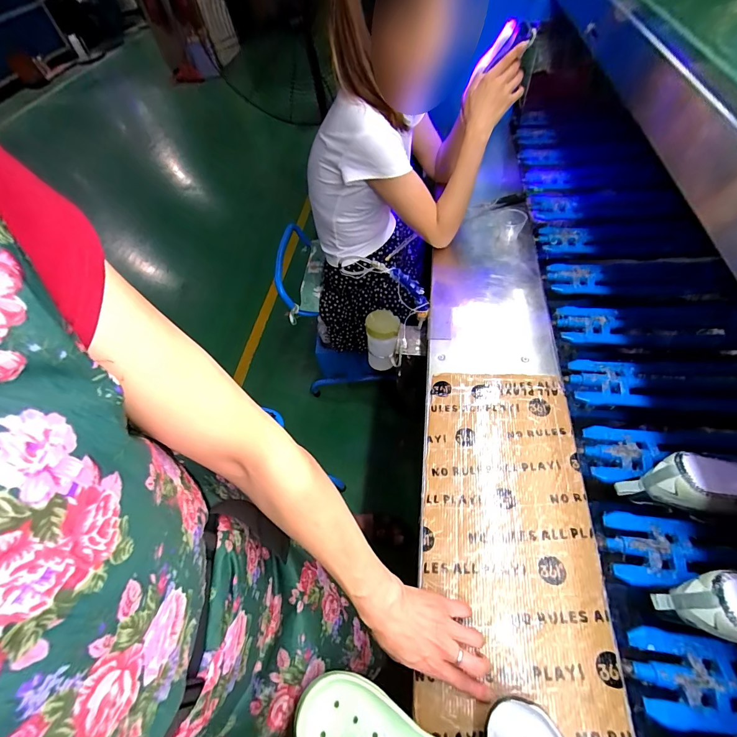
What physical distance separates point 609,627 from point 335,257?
0.951m

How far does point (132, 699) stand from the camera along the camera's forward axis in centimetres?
18.6

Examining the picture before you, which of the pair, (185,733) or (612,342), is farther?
(612,342)

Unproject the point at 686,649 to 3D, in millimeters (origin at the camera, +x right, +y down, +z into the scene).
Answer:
(392, 345, 446)

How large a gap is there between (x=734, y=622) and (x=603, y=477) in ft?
0.707

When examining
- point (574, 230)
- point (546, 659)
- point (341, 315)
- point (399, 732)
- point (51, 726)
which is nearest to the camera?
point (51, 726)

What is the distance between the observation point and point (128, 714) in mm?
184

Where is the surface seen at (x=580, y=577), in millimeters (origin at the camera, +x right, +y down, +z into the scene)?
(275, 271, 470)

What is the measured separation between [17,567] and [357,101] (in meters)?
0.887

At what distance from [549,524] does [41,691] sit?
538 millimetres

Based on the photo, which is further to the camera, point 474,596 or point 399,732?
point 474,596

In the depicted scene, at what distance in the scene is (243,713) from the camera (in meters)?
0.382

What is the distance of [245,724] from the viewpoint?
37.4cm

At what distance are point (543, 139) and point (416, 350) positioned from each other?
1.148m

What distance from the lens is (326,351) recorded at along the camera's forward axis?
55.58 inches

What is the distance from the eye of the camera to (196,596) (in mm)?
247

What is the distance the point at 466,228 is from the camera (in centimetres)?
97.0

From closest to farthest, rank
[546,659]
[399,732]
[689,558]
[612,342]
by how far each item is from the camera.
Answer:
1. [399,732]
2. [546,659]
3. [689,558]
4. [612,342]

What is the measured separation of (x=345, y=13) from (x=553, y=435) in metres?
0.830

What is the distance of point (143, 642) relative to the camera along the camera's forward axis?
192mm

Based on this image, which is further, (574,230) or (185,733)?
(574,230)

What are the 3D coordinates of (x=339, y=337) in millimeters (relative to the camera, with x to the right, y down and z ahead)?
(-93, -101, 1163)

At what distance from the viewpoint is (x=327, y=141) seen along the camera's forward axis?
809mm
